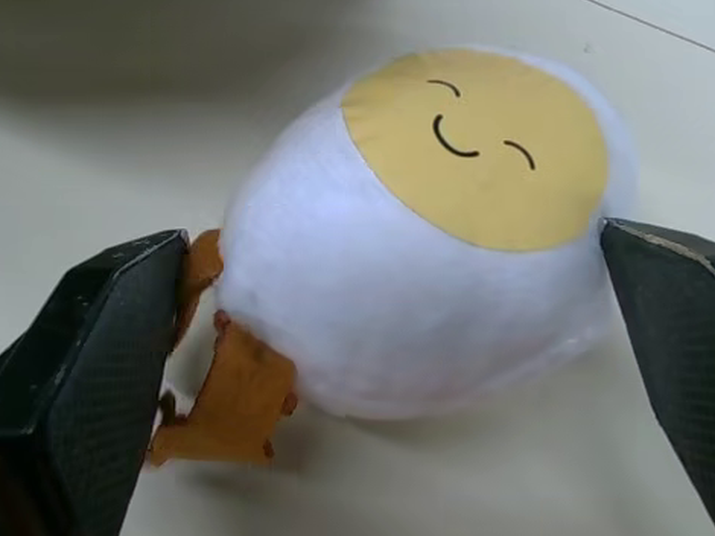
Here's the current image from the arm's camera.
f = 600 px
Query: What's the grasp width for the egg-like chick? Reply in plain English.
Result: About 6 cm.
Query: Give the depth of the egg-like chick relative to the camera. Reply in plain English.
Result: Its depth is about 9 cm.
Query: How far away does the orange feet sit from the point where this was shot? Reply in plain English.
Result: 9 cm from the camera.
